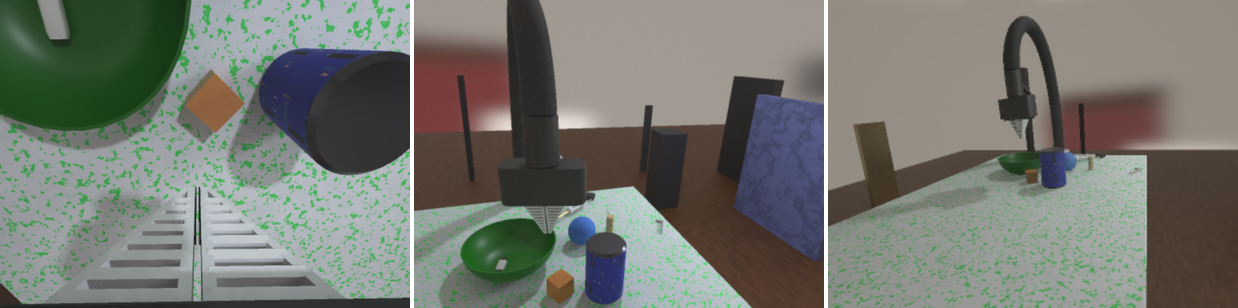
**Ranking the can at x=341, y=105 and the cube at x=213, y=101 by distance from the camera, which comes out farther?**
The cube

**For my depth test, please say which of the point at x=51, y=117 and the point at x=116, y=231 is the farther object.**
The point at x=116, y=231

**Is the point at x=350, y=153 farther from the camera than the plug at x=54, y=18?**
No

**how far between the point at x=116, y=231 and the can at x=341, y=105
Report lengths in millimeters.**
281 mm

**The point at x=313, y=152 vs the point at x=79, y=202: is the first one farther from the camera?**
No

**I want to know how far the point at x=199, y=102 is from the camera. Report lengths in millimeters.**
196 mm

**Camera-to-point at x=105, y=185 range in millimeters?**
266 mm

